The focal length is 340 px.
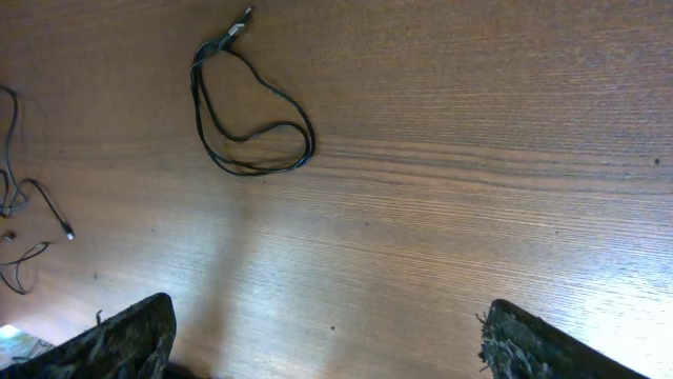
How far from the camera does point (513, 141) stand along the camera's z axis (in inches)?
9.86

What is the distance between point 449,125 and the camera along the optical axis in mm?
267

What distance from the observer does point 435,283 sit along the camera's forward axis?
30.4cm

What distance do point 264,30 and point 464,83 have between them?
7.29 inches

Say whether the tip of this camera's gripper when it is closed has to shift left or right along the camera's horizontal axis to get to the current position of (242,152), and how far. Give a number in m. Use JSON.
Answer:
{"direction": "left", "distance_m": 0.096}

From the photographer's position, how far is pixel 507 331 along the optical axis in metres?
0.084

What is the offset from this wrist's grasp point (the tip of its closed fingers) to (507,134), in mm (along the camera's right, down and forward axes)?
(129, -75, 156)

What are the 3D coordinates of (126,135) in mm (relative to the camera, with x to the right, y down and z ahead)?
(-264, -68, 432)

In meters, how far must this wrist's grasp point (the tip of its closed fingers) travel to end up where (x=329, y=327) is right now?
0.297

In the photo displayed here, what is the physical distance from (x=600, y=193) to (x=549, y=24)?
0.120 meters

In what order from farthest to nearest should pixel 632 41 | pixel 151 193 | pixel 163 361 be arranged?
pixel 151 193
pixel 632 41
pixel 163 361

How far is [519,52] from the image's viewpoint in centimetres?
23.5

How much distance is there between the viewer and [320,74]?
0.302m

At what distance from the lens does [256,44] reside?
32.2 centimetres

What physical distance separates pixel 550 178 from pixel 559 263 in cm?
6.7

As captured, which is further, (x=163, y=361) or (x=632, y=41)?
(x=632, y=41)

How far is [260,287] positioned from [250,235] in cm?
6.6

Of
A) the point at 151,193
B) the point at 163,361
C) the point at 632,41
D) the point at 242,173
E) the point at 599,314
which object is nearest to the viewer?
the point at 163,361

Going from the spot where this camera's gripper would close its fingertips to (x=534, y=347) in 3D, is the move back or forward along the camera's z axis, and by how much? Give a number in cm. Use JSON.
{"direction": "back", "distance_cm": 2.2}

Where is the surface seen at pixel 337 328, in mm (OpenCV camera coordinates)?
(4, 151, 365)

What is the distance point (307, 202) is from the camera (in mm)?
340

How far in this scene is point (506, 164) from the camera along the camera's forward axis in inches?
10.09

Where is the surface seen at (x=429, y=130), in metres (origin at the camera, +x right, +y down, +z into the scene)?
(0.077, -0.047, 0.274)

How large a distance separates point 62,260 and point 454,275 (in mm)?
645

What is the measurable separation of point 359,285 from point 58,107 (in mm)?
488

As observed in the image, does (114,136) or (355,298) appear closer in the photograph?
(355,298)

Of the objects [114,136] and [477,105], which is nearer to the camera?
[477,105]
